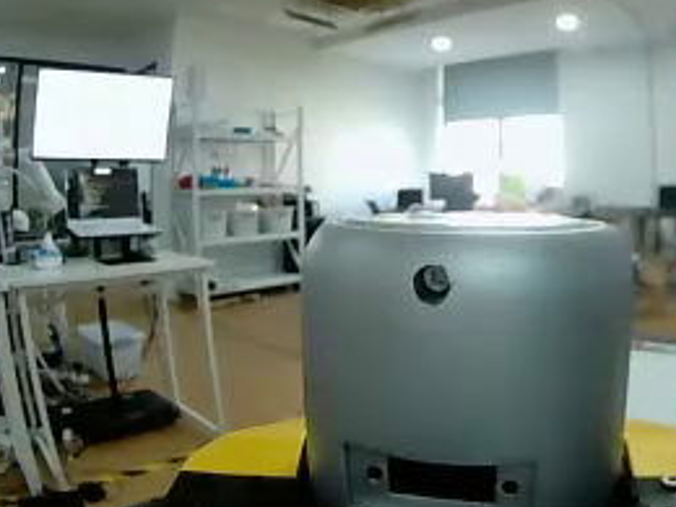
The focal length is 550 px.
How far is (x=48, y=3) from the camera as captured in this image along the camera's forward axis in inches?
158.71

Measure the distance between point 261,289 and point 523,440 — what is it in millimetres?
5415

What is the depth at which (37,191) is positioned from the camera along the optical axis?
2656 mm

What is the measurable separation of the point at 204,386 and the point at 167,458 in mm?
849

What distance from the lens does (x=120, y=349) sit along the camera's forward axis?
8.748ft

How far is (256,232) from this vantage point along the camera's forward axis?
4973mm

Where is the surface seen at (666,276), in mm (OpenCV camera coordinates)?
(2567, 242, 3804)

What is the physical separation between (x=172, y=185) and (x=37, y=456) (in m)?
3.293

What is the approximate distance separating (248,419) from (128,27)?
418.9 centimetres

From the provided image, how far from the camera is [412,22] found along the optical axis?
4686 millimetres

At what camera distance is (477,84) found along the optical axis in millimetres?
5578

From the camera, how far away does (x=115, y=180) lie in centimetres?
222.5

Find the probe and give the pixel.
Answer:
(464, 328)

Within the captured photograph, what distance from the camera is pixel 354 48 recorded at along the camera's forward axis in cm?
537.4

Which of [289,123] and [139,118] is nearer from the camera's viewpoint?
[139,118]

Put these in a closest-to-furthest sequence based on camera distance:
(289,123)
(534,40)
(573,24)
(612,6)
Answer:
(612,6) → (573,24) → (534,40) → (289,123)

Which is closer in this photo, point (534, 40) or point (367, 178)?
point (534, 40)

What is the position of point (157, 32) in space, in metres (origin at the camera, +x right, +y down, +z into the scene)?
(-1.863, -2.048, 4.895)
